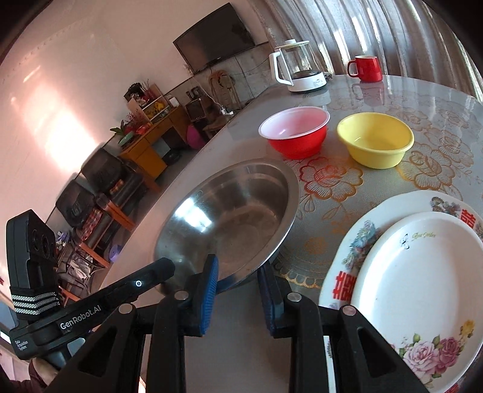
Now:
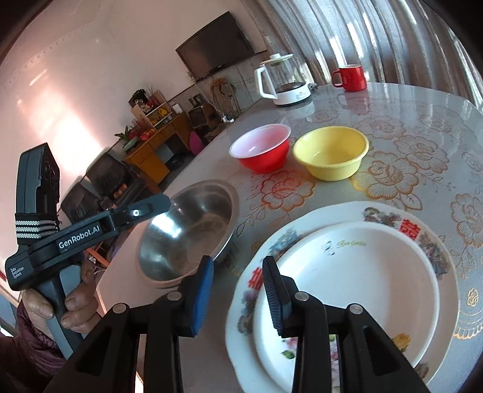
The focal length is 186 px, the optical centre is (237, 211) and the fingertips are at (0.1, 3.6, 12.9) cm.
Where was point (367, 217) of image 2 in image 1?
[434, 207]
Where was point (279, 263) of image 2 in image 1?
[368, 261]
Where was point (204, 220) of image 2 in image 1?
[239, 212]
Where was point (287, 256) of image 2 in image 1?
[374, 252]
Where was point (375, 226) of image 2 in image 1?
[443, 216]
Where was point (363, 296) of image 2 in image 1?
[436, 290]
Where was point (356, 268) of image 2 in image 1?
[427, 262]
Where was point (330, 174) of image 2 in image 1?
[379, 161]
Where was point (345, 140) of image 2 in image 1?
[385, 126]
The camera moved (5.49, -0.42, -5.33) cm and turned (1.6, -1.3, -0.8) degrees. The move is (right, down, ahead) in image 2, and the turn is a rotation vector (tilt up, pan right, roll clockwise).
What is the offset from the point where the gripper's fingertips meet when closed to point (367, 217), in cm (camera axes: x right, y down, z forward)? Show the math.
In image 1: (434, 207)
Lens distortion: too large to triangulate
Estimated depth ≈ 14.1 cm
Right of the camera ≈ 11.9 cm
Down from the camera ≈ 0.6 cm
Offset = (right, down, depth) − fingertips = (11.9, 0.6, 14.1) − (0.1, 3.6, 12.9) = (11.8, -3.0, 1.2) cm
Would the fingertips close on that exact spot? no
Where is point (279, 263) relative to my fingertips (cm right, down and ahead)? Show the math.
In image 1: (368, 261)
Lens distortion: too large to triangulate
Estimated depth ≈ 15.1 cm
Right of the camera ≈ 3.6 cm
Down from the camera ≈ 4.4 cm
Offset = (right, down, depth) − fingertips = (3.6, 4.4, 15.1) − (0.1, 3.6, 12.9) = (3.5, 0.8, 2.2) cm
Would the fingertips close on that exact spot? no
